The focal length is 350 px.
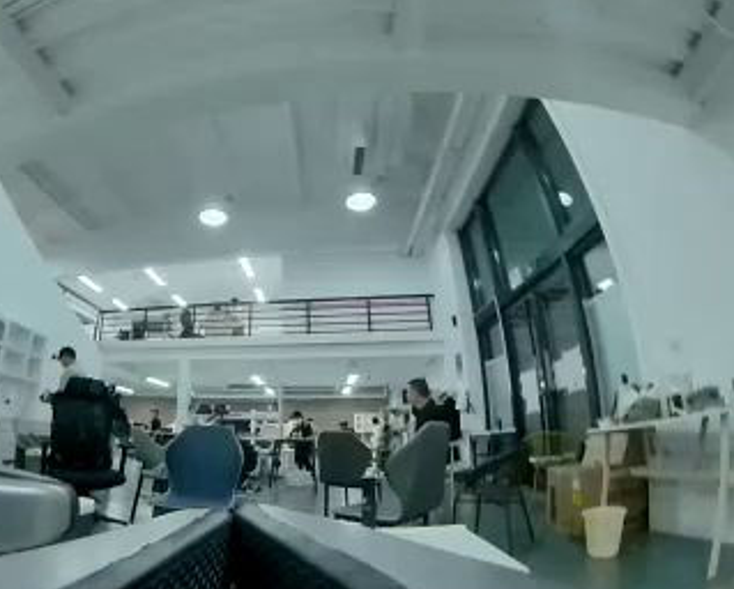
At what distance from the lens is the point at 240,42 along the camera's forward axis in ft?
4.77

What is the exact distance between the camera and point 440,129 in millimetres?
5565

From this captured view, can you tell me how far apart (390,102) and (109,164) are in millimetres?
4956

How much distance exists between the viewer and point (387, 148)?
19.180ft

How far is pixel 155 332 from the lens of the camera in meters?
6.30

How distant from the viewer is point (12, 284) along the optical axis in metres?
2.67

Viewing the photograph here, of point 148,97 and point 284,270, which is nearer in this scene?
point 148,97

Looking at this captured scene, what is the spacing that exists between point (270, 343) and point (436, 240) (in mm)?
3988

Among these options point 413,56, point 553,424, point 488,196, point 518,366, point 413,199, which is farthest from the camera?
point 413,199

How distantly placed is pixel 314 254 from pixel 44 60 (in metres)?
6.57

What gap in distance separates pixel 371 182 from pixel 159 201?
4.25m

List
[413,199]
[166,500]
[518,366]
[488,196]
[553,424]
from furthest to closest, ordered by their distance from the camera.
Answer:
[413,199] → [488,196] → [518,366] → [553,424] → [166,500]

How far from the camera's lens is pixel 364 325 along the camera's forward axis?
724.2 cm

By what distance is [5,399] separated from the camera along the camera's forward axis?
2277 millimetres

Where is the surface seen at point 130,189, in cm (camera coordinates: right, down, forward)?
(-449.6, -224.3, 565.7)

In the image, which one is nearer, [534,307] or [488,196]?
[534,307]

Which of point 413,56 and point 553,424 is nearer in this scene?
point 413,56

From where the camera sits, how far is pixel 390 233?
7994 mm

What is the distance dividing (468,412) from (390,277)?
10.776 feet

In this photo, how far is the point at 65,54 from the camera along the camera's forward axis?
1.14 meters

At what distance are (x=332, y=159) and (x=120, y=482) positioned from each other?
5.80m

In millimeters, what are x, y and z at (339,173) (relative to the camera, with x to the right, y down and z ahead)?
(-432, -2227, 6390)

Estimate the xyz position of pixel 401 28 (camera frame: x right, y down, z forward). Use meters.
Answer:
(0.252, -1.292, 1.576)
